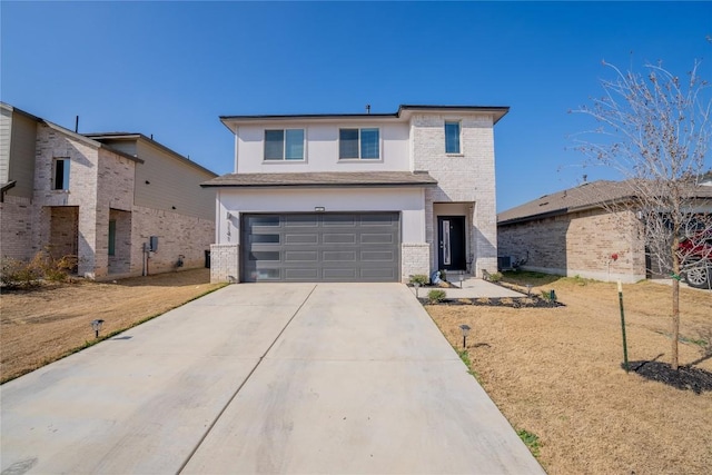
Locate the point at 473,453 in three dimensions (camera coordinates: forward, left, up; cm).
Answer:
(253, -102, -188)

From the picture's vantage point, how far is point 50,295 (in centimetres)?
945

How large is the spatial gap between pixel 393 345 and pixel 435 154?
882cm

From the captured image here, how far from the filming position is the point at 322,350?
465 cm

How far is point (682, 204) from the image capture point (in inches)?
159

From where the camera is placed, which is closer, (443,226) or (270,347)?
(270,347)

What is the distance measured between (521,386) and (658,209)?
10.5 ft

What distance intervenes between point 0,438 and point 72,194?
43.3 ft

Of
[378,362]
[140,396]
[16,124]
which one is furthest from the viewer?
[16,124]

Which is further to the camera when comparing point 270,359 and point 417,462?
point 270,359

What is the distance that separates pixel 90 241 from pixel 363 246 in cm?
1136

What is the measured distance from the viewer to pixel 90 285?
11273 millimetres

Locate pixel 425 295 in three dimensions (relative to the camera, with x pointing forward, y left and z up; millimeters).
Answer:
(8266, -1979, -1647)

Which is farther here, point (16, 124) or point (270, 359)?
point (16, 124)

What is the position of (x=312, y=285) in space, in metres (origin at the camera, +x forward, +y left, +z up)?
(9.80, 1.48, -1.61)

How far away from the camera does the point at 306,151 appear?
11.9 meters

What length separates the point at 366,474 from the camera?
2283mm

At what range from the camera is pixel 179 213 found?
17.2 m

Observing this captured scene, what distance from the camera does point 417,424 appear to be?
2889 mm

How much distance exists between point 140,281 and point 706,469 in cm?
1603

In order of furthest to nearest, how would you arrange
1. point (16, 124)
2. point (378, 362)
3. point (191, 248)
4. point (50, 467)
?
point (191, 248) → point (16, 124) → point (378, 362) → point (50, 467)

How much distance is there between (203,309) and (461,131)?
1097 cm

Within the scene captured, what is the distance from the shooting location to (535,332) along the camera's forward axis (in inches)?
212
